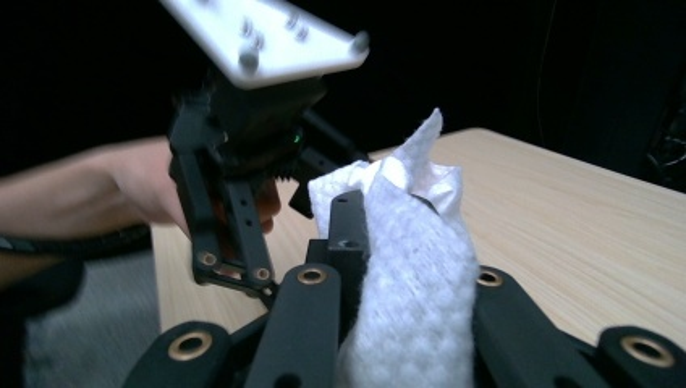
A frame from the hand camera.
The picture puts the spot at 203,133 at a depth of 16.7 cm.
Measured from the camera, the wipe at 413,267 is 7.1 cm away.
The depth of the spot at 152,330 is 115.7 cm.
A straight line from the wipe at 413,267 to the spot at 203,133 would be 13.3 cm long.
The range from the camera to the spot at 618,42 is 130.9 cm.
